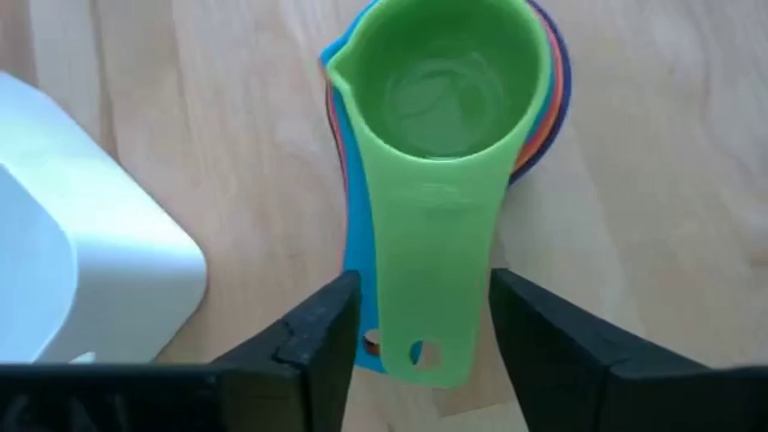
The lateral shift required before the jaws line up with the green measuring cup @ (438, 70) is 0.7 centimetres right.
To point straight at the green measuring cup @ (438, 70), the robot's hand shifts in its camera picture up.
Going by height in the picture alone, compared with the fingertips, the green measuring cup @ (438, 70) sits higher.
